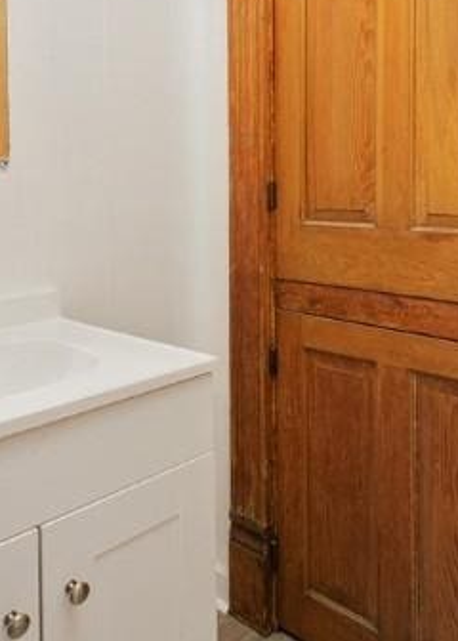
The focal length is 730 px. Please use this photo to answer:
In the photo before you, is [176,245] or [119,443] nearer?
[119,443]

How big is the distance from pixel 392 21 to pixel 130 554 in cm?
113

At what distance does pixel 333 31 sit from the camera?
1563 millimetres

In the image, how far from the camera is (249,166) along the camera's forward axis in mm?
1757

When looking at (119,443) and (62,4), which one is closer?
(119,443)

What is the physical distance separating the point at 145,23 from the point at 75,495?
1.17 meters

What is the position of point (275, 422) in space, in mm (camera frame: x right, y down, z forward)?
(112, 244, 1836)

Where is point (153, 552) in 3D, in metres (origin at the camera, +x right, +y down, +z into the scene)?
(-0.12, 0.36, 1.19)

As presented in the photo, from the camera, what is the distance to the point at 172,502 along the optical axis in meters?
1.21

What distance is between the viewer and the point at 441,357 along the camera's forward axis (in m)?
1.48

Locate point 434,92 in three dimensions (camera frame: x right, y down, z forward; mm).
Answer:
(403, -453, 1408)

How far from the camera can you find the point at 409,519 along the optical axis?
62.4 inches

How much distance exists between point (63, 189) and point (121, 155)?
19 centimetres

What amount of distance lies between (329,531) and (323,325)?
18.9 inches

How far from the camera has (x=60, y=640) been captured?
1050 mm

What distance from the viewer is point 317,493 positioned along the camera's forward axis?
176 cm

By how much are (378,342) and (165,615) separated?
0.70 meters

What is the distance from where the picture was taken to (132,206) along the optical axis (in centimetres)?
173

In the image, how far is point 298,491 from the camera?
1.81 m

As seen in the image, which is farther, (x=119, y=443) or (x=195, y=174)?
(x=195, y=174)

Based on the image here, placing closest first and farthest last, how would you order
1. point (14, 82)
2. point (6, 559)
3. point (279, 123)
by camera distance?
point (6, 559) < point (14, 82) < point (279, 123)

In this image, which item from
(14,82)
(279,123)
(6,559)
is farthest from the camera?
(279,123)

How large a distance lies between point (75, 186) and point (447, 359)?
0.87 meters
